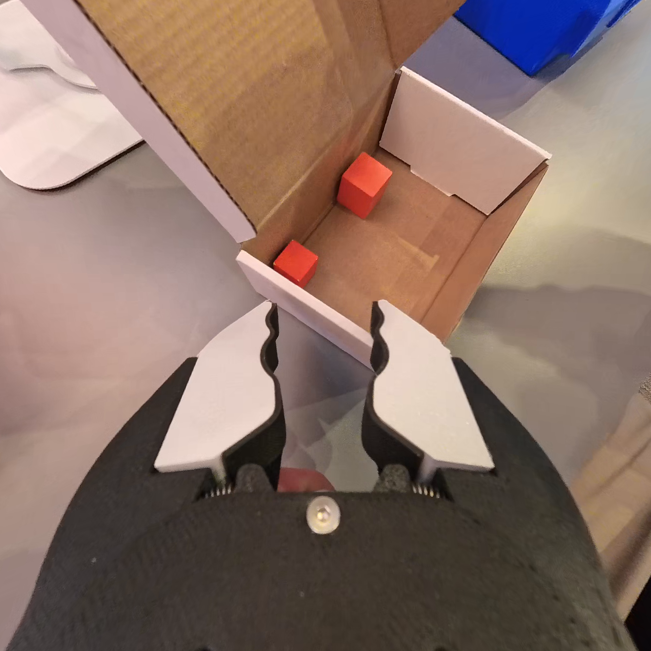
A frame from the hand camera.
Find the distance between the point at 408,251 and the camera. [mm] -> 198 millimeters
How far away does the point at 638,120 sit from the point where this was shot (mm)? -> 248 millimeters
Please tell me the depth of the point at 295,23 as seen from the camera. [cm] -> 10.5 centimeters
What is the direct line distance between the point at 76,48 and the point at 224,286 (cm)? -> 12.2 centimeters
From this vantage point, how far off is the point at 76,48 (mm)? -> 69 millimeters
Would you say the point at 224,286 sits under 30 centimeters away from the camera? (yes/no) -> Yes
